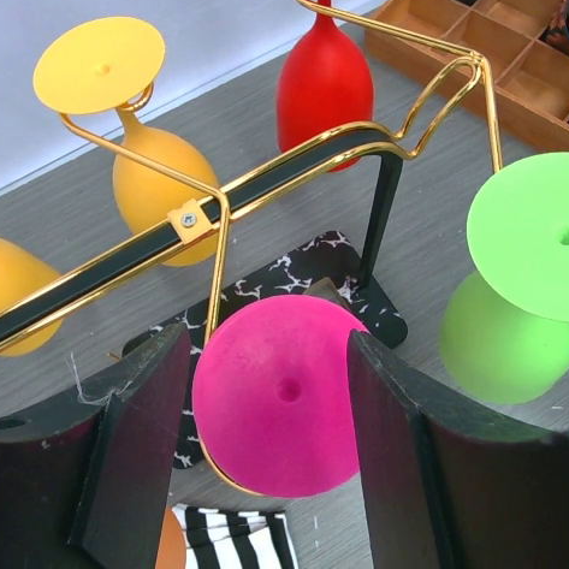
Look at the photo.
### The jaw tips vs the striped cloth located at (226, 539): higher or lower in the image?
higher

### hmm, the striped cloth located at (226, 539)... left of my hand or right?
left

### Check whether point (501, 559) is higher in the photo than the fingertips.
no

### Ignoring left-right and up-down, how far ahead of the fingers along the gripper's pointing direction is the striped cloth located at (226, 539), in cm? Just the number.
0.5

